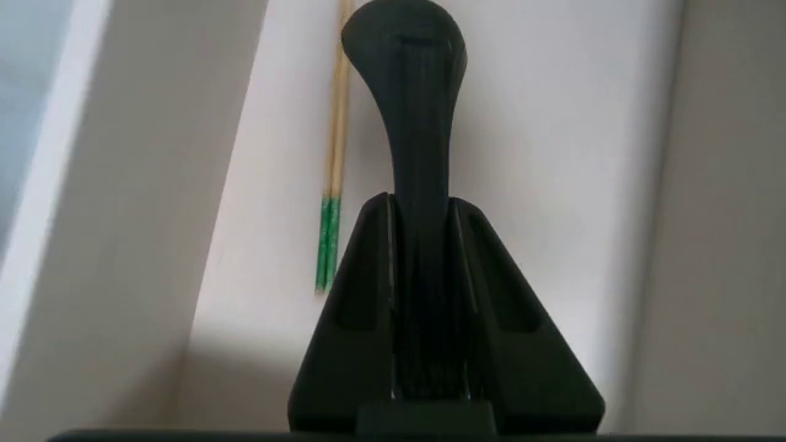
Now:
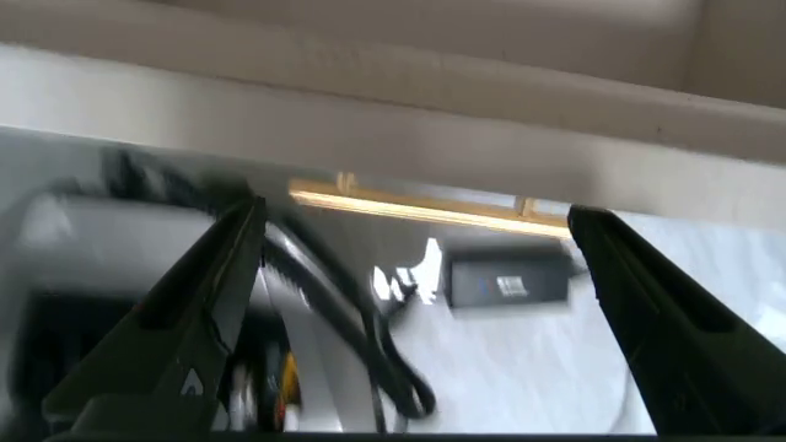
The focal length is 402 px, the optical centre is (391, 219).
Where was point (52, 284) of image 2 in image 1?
out of view
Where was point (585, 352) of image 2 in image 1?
out of view
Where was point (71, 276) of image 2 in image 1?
out of view
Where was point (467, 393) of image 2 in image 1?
out of view
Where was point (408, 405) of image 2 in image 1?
out of view
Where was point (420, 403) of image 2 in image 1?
out of view
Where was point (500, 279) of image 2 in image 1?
out of view
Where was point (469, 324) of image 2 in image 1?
out of view
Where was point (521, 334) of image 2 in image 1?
out of view
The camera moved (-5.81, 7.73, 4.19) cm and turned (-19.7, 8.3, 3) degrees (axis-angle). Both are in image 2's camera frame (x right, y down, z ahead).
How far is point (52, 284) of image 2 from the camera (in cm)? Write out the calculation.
Match in image 1: out of view, so can't triangulate
Depth by eye ≈ 42.1 cm
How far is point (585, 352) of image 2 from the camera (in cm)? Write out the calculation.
Match in image 1: out of view, so can't triangulate
Depth by eye ≈ 79.4 cm
